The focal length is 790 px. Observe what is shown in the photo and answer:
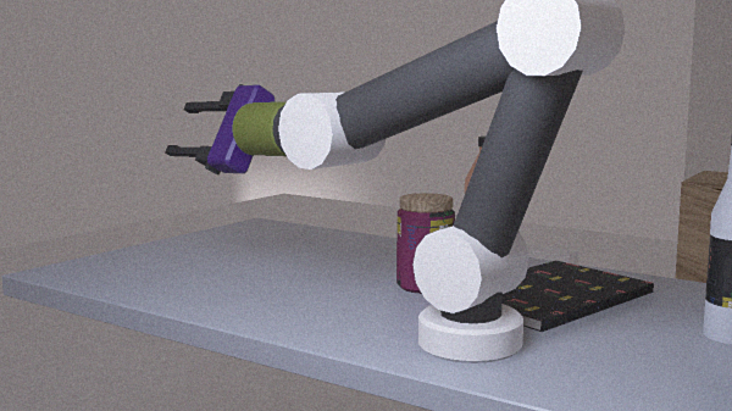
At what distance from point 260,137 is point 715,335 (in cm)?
57.2

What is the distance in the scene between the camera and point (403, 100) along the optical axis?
0.81 metres

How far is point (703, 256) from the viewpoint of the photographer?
2236 millimetres

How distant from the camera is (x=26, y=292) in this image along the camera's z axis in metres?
1.12

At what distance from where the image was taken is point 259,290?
105.8 centimetres

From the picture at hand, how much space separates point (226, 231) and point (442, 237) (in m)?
0.72

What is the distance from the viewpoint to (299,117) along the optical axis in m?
0.89

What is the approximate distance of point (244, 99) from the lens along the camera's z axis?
1030mm

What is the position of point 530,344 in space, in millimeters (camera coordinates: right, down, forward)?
(177, 150, 842)

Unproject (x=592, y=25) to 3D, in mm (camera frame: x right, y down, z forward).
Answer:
(198, -158, 677)

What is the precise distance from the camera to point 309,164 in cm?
89.1

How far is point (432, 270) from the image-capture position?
2.644ft

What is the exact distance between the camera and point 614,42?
2.355ft

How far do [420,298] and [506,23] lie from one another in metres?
0.42

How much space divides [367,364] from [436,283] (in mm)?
106

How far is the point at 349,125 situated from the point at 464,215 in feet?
0.56

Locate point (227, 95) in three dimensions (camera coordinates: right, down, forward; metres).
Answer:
(-0.184, -0.147, 1.075)
